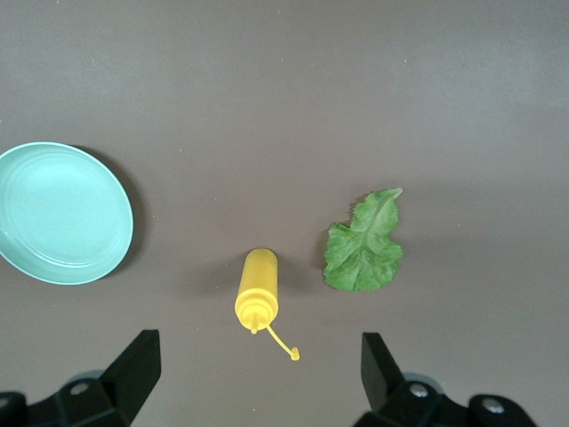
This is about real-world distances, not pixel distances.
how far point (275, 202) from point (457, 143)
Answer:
26.5 cm
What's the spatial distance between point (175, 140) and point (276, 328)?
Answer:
32.0 cm
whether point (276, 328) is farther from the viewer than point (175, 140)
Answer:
yes
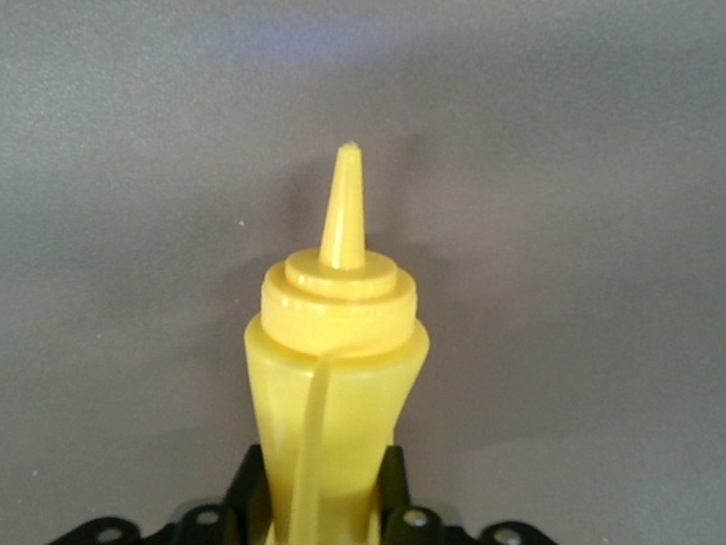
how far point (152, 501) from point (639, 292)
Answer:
17.7 cm
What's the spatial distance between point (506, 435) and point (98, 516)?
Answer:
14.7 cm
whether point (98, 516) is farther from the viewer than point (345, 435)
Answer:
yes
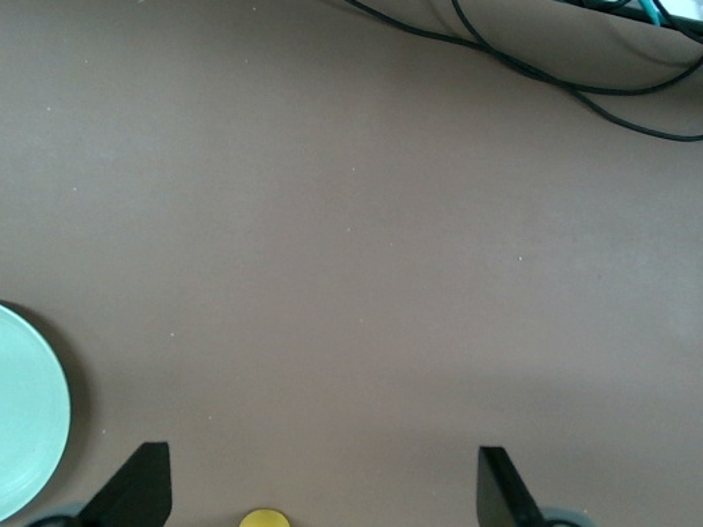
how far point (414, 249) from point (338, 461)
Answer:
20.1 cm
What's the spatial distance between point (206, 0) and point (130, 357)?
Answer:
32.1 cm
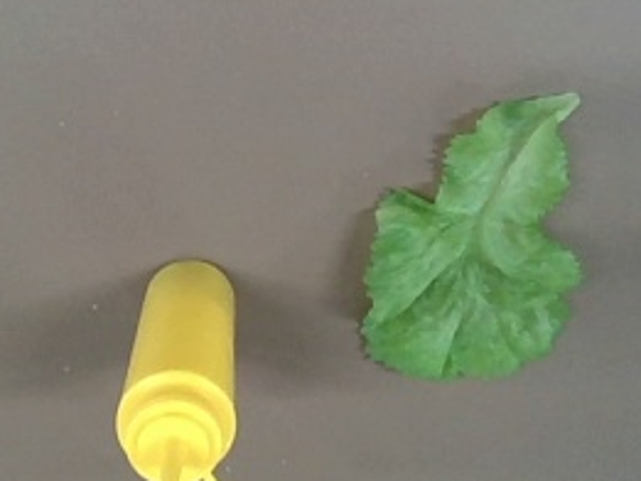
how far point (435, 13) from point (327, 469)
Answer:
26.3 cm
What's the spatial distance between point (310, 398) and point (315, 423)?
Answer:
1.6 cm
